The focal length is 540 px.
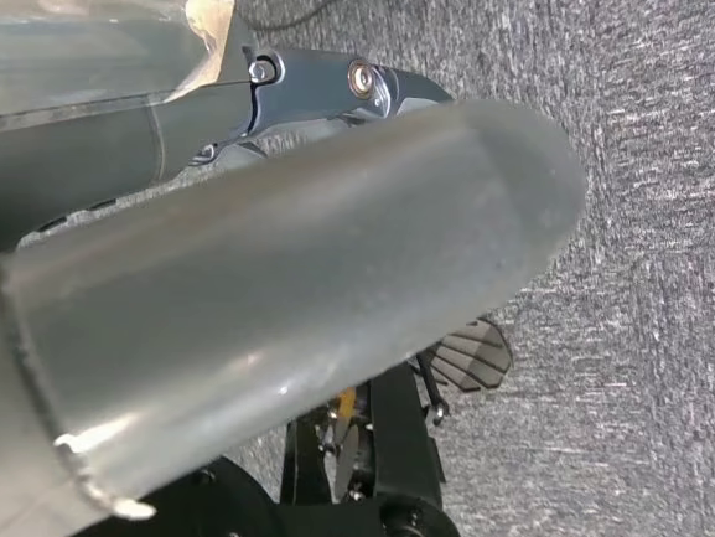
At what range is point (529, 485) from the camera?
246 mm

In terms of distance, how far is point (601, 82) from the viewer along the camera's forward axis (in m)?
0.186

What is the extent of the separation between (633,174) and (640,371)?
0.250 feet

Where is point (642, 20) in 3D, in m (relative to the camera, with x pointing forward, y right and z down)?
(0.176, 0.092, -0.080)

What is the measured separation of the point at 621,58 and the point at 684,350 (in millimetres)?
107

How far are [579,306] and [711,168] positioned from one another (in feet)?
0.213

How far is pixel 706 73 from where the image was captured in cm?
17.4

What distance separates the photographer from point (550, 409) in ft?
0.753

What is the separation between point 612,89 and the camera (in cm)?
18.5

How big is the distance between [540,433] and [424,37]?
0.171 metres

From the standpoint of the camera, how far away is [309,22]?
221 millimetres

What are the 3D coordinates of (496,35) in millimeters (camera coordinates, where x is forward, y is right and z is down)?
(195, 50, -84)

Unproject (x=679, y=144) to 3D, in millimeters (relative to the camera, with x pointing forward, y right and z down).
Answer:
(182, 107, -41)

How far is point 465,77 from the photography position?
20.3cm

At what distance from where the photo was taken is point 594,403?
0.727ft

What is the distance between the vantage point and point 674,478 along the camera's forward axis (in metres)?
0.218

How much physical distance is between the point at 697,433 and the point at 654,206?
9.1 centimetres

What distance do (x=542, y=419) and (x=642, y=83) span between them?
13.7 centimetres
